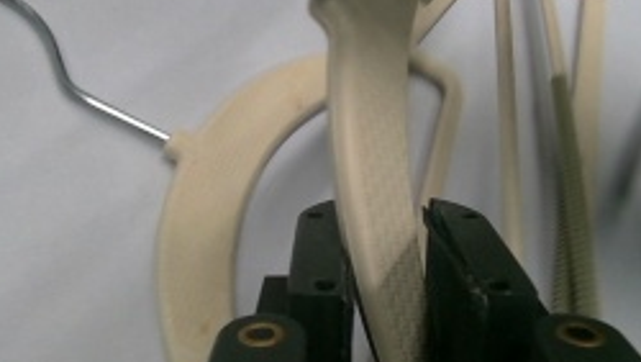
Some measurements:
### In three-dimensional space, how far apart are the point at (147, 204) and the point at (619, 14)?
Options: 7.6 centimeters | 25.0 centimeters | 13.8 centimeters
25.0 centimeters

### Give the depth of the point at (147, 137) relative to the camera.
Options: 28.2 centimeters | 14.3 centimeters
14.3 centimeters

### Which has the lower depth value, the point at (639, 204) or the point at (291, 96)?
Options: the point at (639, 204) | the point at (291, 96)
the point at (291, 96)

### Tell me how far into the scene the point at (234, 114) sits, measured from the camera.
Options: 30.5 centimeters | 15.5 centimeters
15.5 centimeters

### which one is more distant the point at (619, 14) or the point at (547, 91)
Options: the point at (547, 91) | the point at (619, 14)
the point at (619, 14)

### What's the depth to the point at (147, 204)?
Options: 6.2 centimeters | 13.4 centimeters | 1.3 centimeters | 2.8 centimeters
13.4 centimeters

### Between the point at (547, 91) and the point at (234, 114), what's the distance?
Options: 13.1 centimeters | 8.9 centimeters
13.1 centimeters

